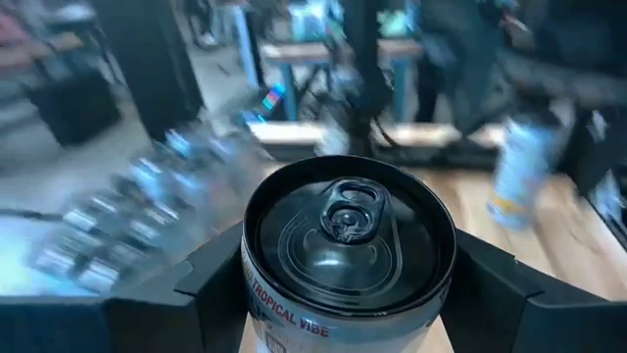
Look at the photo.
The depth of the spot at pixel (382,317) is 66 mm.
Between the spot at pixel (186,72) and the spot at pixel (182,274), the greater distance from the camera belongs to the spot at pixel (186,72).
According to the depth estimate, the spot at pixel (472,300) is 76 mm from the camera.
